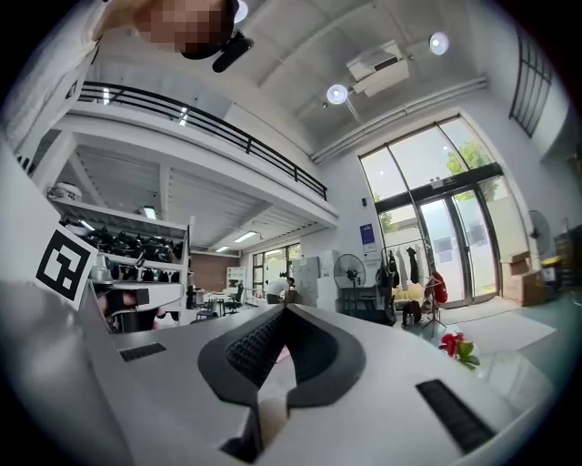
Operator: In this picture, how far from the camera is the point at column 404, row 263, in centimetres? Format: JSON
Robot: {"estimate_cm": 221.6}
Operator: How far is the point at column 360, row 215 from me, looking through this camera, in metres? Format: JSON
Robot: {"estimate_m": 3.242}
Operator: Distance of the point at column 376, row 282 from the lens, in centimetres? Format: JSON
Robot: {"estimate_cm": 265.5}
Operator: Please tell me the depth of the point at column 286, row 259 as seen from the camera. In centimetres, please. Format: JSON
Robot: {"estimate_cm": 523.9}
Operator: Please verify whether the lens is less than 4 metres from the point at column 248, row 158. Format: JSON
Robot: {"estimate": true}
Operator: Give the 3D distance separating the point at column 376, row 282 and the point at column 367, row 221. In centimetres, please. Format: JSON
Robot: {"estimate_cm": 144.6}
